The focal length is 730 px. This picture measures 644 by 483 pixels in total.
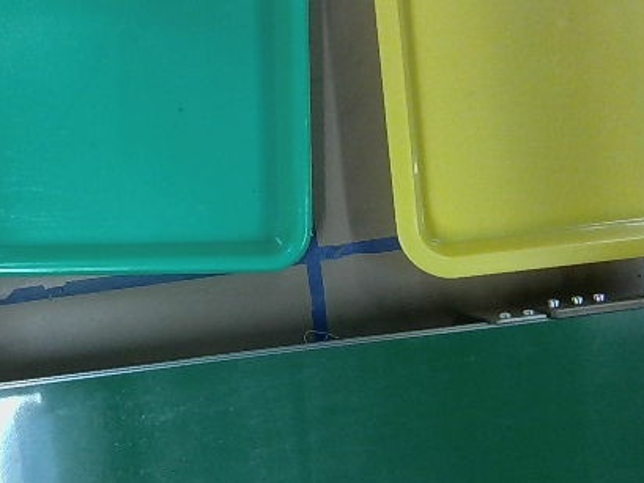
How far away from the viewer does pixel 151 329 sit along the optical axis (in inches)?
19.90

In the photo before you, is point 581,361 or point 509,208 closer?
point 581,361

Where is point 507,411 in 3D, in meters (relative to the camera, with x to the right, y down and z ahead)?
(0.113, 0.104, 0.455)

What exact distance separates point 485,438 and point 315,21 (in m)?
0.298

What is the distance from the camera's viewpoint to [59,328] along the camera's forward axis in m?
0.500

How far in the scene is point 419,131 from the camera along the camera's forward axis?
1.703 ft

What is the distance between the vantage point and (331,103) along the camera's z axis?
0.517 metres

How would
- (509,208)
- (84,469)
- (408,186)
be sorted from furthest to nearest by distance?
(509,208)
(408,186)
(84,469)

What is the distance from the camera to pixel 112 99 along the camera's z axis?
0.502 metres

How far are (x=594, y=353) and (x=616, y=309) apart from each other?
0.030m

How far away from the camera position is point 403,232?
1.608 feet

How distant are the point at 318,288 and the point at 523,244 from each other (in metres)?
0.141

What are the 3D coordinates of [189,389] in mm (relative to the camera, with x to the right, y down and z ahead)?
(-81, 91, 440)

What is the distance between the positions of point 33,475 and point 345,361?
20.6 centimetres

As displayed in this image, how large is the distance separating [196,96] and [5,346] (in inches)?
8.71

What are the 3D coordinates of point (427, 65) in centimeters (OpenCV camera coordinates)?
(7.1, -12.0, 52.1)

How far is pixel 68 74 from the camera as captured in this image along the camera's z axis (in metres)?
0.500

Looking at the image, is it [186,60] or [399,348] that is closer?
[399,348]

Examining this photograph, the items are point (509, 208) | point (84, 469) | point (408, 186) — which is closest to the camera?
point (84, 469)

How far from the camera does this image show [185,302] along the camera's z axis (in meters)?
0.507

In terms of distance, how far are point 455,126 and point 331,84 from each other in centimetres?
9.1

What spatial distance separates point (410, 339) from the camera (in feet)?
1.477

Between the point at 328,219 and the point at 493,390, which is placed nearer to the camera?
the point at 493,390
